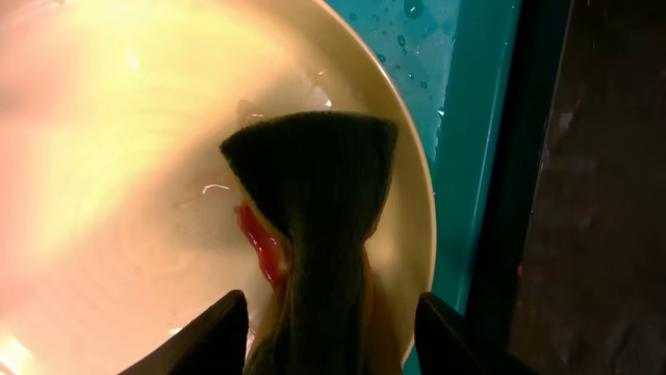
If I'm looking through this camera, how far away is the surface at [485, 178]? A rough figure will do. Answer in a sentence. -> The camera's distance to the surface at [485, 178] comes out to 11 centimetres.
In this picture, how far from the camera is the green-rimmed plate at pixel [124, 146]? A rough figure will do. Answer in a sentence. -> From the look of it, the green-rimmed plate at pixel [124, 146] is 12 centimetres from the camera.
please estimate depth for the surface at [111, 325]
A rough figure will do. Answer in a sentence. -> From where the picture was taken, the surface at [111, 325] is about 12 centimetres away.
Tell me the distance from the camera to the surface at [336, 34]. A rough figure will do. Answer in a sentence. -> Measured from the camera, the surface at [336, 34] is 11 centimetres away.
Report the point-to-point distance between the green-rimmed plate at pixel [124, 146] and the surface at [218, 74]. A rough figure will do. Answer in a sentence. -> As the crow flies, the green-rimmed plate at pixel [124, 146] to the surface at [218, 74] is 4 centimetres.
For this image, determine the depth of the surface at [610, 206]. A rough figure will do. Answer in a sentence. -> The surface at [610, 206] has a depth from the camera of 13 centimetres.
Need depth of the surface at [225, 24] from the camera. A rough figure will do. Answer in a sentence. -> The surface at [225, 24] has a depth from the camera of 11 centimetres.
